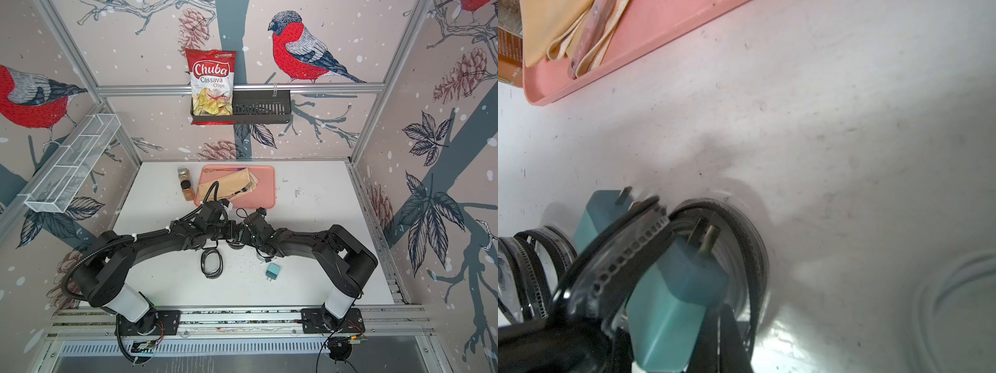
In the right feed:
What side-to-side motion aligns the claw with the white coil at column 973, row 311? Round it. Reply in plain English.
The left/right displacement of the white coil at column 973, row 311 relative to the tool tip is 3 inches right.
